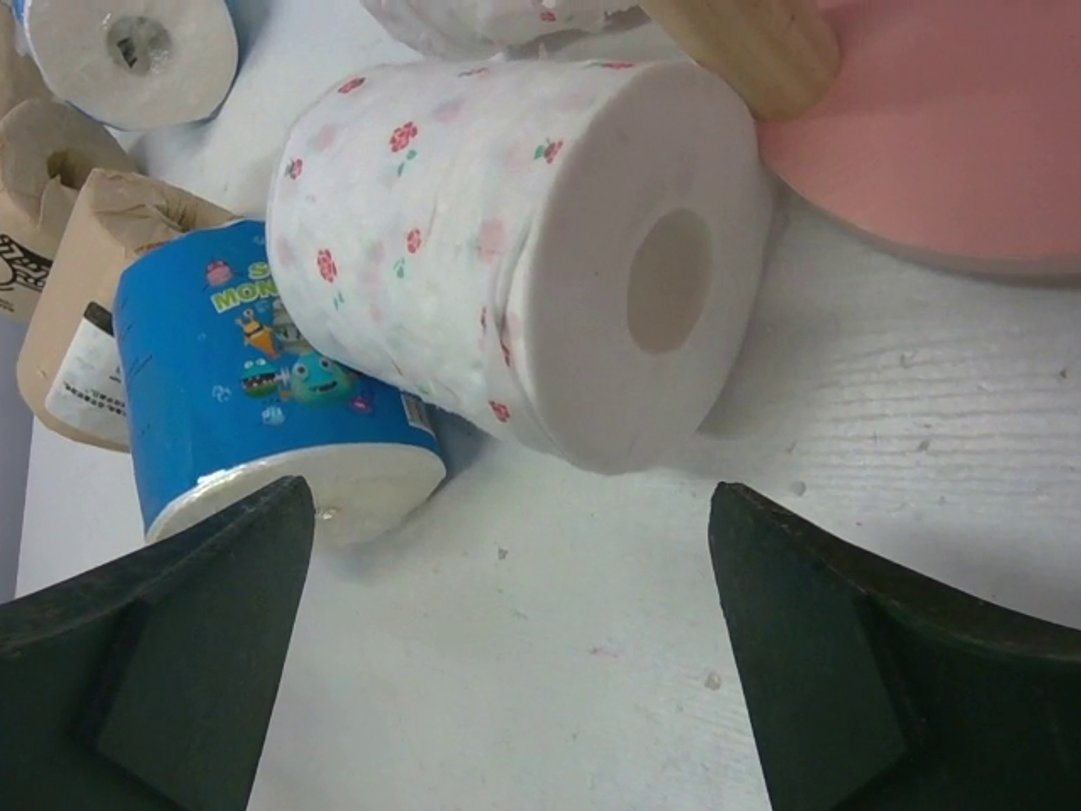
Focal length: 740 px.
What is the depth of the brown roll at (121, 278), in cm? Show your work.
True size ≈ 13.5 cm
Edge pixels: (52, 430), (165, 184)
Size in pixels = √((165 − 52)² + (430 − 184)²) = 271 px
Depth = focal length × true size ÷ size in pixels = 740 × 13.5 ÷ 271 = 36.9 cm
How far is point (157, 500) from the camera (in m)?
0.243
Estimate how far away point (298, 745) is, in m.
0.356
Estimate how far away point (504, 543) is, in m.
0.286
